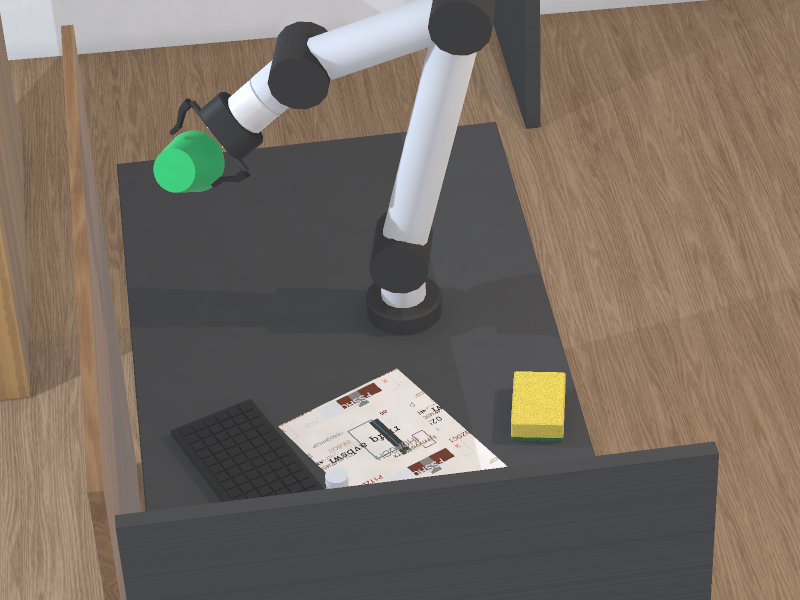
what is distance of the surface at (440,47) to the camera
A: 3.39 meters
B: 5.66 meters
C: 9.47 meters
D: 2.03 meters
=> A
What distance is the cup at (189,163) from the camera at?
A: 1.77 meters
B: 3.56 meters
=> B
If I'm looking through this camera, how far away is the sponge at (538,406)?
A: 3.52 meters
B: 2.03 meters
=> A
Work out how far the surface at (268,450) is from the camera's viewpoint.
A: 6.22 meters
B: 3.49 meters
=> B
